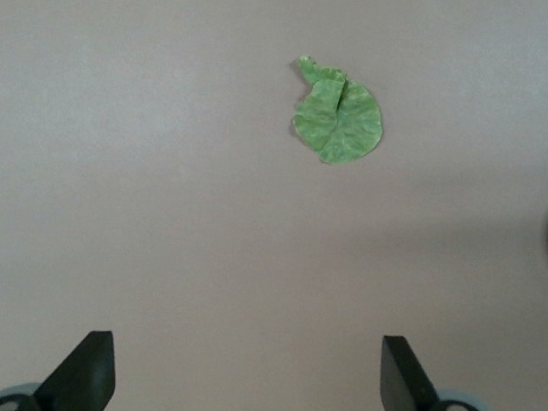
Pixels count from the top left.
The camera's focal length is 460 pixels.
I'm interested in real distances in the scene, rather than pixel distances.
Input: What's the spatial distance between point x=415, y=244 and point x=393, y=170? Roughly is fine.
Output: Approximately 107 mm.
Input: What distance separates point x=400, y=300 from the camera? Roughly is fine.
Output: Approximately 638 mm.
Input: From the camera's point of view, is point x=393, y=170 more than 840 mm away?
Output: Nope.
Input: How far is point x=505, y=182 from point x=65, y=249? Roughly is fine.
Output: Approximately 611 mm.
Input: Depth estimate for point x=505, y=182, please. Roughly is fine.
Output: Approximately 610 mm.
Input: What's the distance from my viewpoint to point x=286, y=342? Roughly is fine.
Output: Approximately 650 mm.
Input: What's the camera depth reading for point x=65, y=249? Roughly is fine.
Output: Approximately 635 mm.
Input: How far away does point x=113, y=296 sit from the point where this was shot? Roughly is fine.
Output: Approximately 645 mm.
